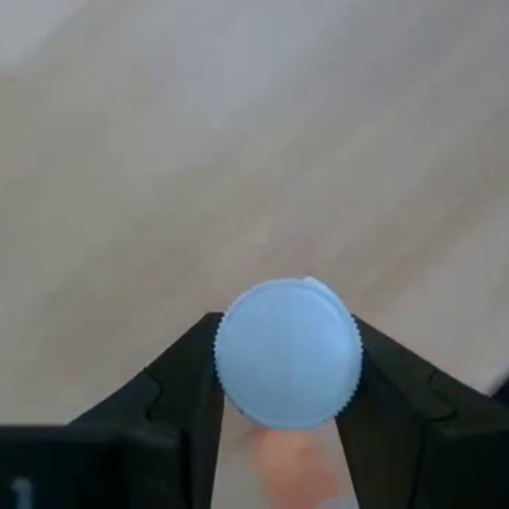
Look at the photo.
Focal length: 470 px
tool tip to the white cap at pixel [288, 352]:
30 mm.
